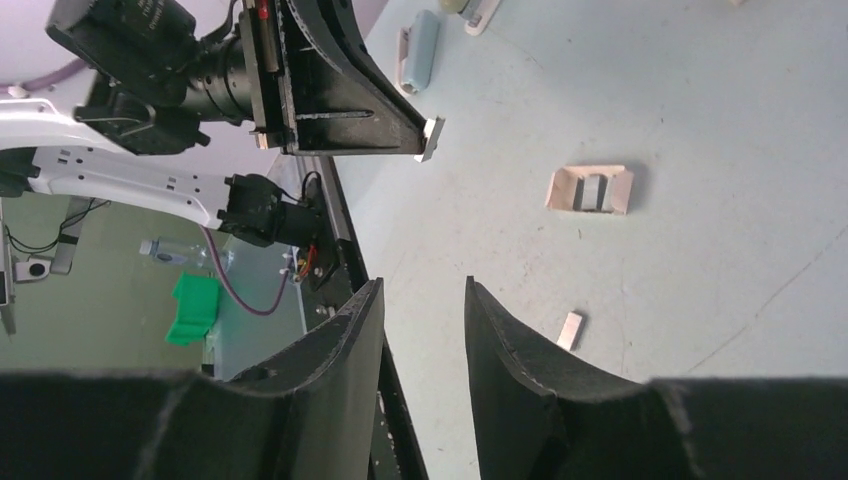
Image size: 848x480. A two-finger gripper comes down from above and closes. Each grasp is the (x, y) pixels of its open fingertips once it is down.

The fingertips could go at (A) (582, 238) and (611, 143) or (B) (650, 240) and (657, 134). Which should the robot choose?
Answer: A

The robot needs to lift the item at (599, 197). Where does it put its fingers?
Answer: [[586, 228], [603, 155]]

